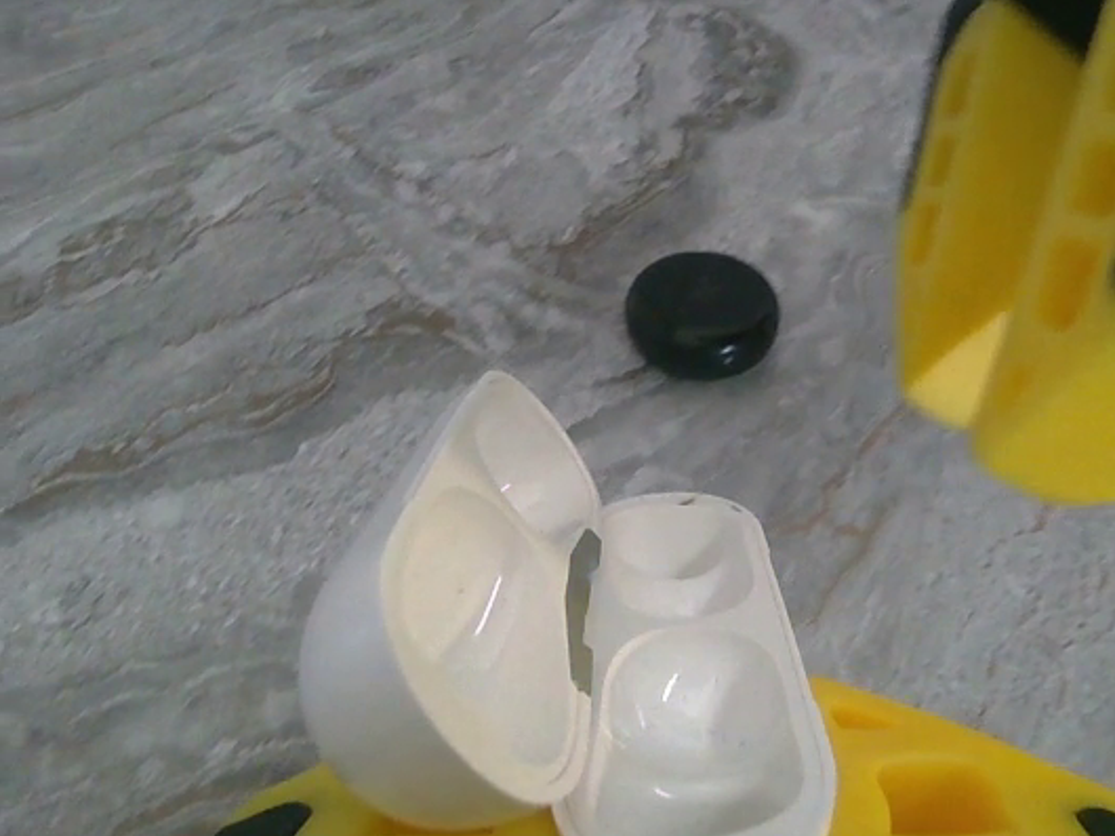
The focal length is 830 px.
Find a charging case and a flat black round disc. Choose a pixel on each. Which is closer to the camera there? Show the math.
Charging case: at (680, 750), depth ≈ 6.5 cm
Flat black round disc: at (705, 314), depth ≈ 25.5 cm
Comparison: 6.5 < 25.5
Closer to the camera: charging case
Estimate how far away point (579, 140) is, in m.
0.350
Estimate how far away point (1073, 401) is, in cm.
7.3
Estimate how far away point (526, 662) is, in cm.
6.4
